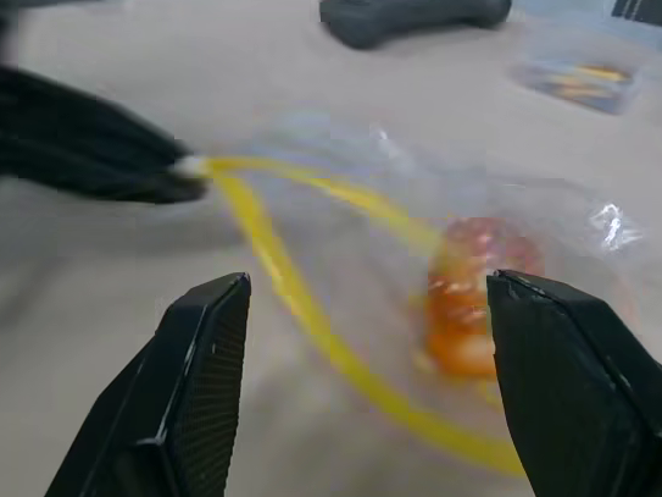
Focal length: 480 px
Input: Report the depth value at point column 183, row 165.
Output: 188 millimetres
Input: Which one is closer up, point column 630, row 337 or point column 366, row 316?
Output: point column 630, row 337
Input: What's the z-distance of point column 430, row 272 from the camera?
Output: 211 millimetres
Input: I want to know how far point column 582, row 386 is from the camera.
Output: 65 millimetres
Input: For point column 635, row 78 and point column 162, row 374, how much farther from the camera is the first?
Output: 347 millimetres
